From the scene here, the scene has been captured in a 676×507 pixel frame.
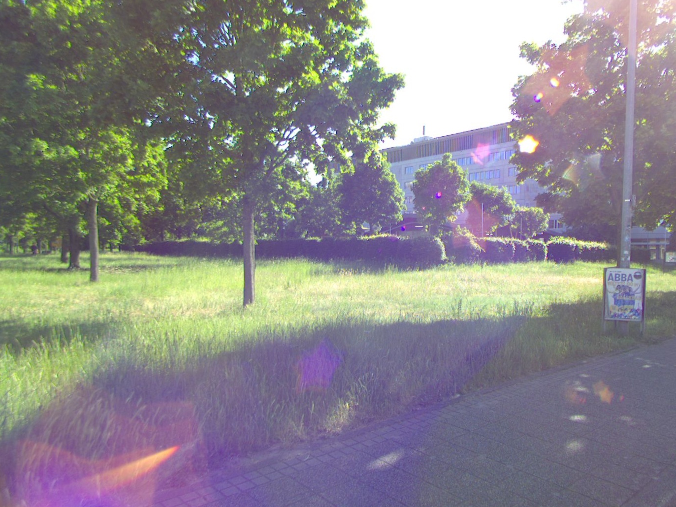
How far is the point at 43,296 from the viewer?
1294 centimetres

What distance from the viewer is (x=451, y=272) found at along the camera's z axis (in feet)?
88.0

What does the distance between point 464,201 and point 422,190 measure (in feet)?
10.7

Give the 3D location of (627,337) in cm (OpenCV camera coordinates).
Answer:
(480, 134, 784)

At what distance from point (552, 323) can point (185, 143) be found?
8659mm

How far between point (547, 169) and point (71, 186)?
557 inches

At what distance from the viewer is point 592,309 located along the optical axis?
11951 millimetres

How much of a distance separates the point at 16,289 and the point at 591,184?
49.6ft

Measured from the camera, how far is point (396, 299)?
15019mm

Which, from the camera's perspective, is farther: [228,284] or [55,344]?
[228,284]

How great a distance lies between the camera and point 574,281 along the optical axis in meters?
23.1

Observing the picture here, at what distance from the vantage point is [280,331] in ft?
20.6

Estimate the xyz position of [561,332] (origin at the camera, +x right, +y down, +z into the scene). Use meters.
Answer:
(3.44, 1.18, 7.34)

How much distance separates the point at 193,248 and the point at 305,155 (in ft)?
163

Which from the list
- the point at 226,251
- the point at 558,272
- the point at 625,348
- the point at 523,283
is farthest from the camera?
the point at 226,251

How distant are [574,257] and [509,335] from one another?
41191 millimetres

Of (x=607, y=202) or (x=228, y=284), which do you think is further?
(x=228, y=284)

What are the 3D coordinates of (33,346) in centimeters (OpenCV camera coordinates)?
(-371, 109, 616)

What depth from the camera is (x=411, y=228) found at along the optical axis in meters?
58.7

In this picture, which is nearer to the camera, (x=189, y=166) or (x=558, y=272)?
(x=189, y=166)

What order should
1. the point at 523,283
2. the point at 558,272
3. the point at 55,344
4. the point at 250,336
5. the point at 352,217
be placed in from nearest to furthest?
the point at 55,344 < the point at 250,336 < the point at 523,283 < the point at 558,272 < the point at 352,217

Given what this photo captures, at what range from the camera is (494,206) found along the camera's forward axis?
1560 inches

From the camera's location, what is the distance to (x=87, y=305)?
1111cm
